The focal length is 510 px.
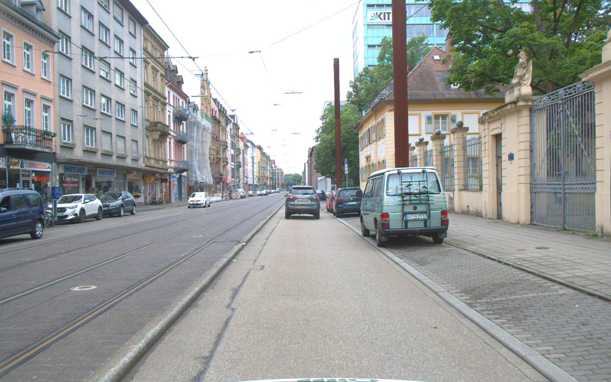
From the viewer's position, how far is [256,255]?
39.8ft

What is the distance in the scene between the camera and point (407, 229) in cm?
1299

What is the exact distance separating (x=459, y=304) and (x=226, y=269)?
15.3ft

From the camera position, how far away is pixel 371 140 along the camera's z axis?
1842 inches

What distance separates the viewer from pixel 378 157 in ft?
143

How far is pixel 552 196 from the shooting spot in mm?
15511

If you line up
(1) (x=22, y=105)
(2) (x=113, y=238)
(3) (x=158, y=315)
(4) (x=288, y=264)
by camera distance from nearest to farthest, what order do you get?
(3) (x=158, y=315), (4) (x=288, y=264), (2) (x=113, y=238), (1) (x=22, y=105)

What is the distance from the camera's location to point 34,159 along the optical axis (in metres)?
31.8

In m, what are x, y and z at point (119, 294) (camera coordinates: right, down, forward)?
(-2.63, 1.39, 7.05)

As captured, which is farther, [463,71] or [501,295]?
[463,71]

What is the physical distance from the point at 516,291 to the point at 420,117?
109 feet

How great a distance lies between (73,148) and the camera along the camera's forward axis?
121ft

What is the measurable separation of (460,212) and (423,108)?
1690 cm

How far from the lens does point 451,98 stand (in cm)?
3902

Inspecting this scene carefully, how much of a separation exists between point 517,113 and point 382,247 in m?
7.31

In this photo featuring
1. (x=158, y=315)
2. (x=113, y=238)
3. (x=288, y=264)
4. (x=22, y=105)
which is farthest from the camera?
(x=22, y=105)

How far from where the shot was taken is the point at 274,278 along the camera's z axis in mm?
8977

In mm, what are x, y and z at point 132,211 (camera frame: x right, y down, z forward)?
(-12493, 1605, 36018)

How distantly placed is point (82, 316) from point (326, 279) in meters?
4.21

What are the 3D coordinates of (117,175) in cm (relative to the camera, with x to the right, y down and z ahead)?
(-1769, -104, 4713)

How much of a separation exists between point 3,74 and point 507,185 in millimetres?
26909

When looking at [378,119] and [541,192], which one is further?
[378,119]

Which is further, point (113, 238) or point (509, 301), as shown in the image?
point (113, 238)
